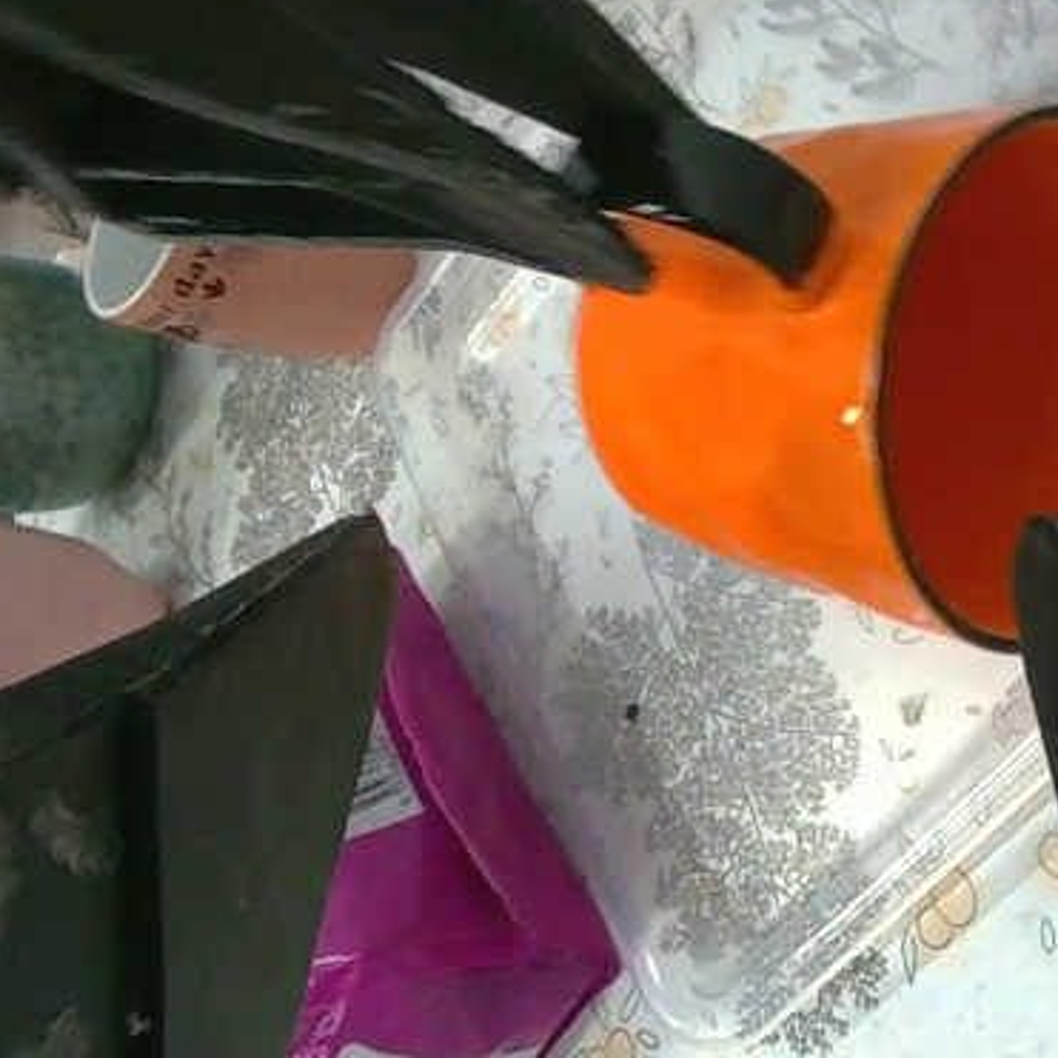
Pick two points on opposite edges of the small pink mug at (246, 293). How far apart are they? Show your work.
Real size ~ 9.5 cm
Endpoints: (85, 279), (394, 307)
Size in pixels = sqrt((394 - 85)**2 + (307 - 279)**2) = 310 px
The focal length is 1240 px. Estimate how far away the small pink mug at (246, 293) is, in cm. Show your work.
Depth = focal length * real size / size in pixels = 1240 * 9.5 / 310 = 38.0 cm
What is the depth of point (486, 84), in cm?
16.7
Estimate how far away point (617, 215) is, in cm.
17.5
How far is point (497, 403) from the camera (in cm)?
37.8
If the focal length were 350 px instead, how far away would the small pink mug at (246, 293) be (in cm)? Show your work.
Depth = focal length * real size / size in pixels = 350 * 9.5 / 310 = 10.7 cm
